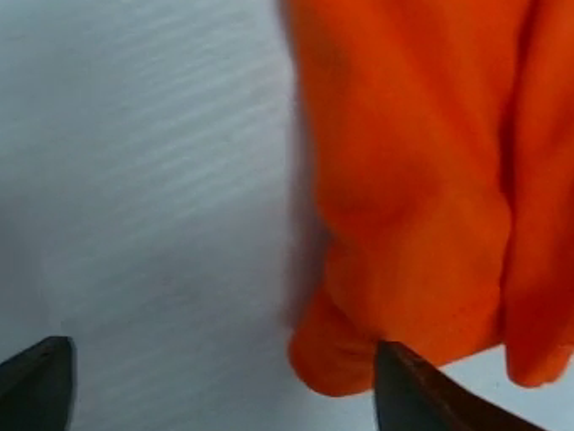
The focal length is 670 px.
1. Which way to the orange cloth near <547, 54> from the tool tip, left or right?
With the gripper as reference, the orange cloth near <547, 54> sits to the right.
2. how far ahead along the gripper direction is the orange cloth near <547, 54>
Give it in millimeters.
The forward offset of the orange cloth near <547, 54> from the gripper's fingertips along the tool axis is 53 mm.
